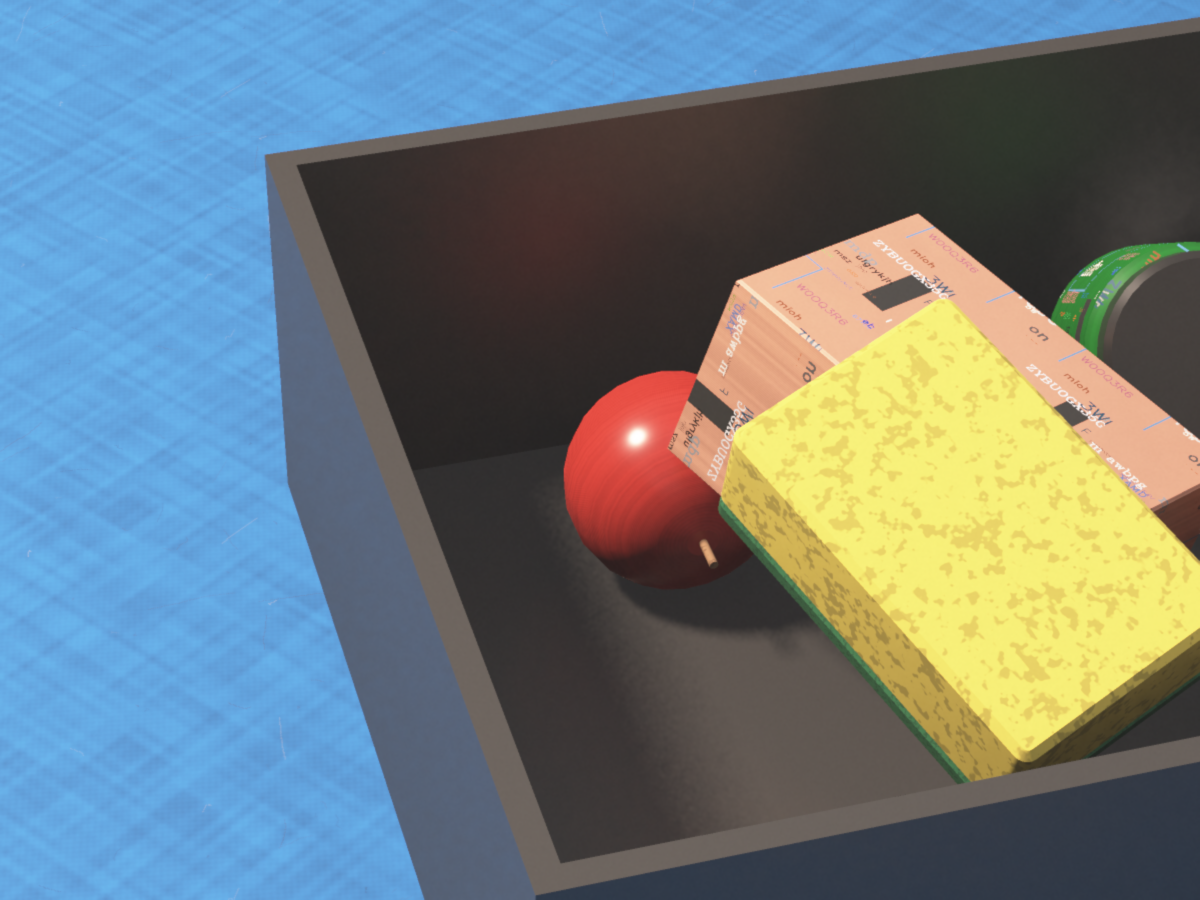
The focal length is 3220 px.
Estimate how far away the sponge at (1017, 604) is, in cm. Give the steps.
Physical span ≈ 11.3 cm
Edge pixels: (818, 377), (1129, 731)
Span in the image = sqrt((1129 - 818)^2 + (731 - 377)^2) = 471 px
Distance = focal length * physical span / span in the image = 3220 * 11.3 / 471 = 77.3 cm
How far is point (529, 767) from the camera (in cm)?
88.5
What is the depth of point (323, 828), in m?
0.871
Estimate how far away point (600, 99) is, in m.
1.162
